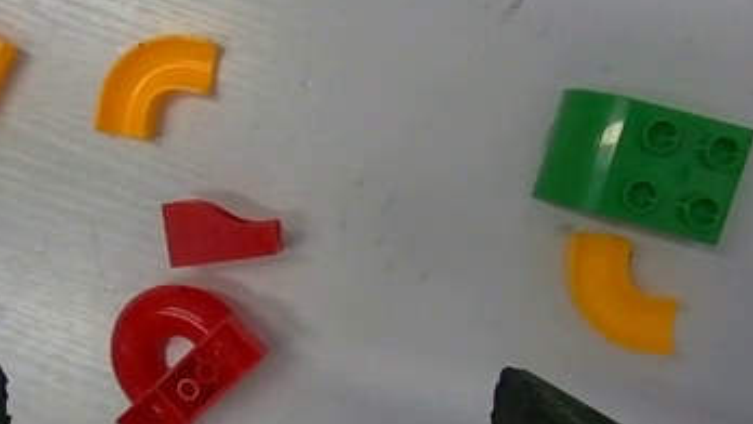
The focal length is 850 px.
<question>State whether the green block at (645, 165) appears left or right of the gripper.
A. left
B. right</question>
<answer>B.</answer>
<question>Along the approach direction, how far must the gripper still advance to reach the green block at (645, 165)?
A. 4 centimetres
B. 6 centimetres
C. 12 centimetres
D. 8 centimetres</question>
<answer>D.</answer>
